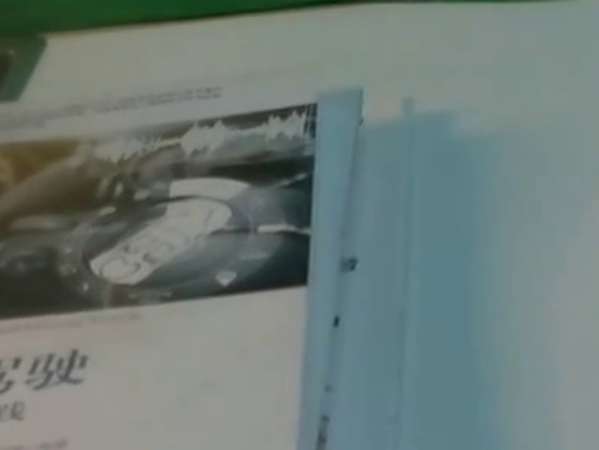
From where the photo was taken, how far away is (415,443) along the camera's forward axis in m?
0.327

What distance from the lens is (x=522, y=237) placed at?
39.7 centimetres

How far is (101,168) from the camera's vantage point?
385 mm

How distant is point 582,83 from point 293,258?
0.602ft

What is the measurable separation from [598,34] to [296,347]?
9.83 inches

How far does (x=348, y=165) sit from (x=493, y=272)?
0.052m

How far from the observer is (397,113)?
1.536 ft

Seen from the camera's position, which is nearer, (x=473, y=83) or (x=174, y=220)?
(x=174, y=220)

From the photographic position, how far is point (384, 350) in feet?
1.138

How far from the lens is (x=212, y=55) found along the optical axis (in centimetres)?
54.5

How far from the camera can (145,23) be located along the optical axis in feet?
1.885

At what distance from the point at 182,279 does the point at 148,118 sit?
3.60 inches

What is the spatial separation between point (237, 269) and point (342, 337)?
38mm

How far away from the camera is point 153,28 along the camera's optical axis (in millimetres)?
577

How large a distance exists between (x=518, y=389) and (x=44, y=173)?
0.144 metres

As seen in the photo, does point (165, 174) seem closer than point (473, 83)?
Yes

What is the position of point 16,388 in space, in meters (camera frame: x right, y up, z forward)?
(-0.061, -0.035, 0.302)

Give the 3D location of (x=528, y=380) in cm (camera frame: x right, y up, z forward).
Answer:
(5.7, -3.9, 34.1)

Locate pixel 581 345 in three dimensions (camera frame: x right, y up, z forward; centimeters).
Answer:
(7.2, -3.1, 34.8)

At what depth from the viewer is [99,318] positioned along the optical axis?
1.051 ft
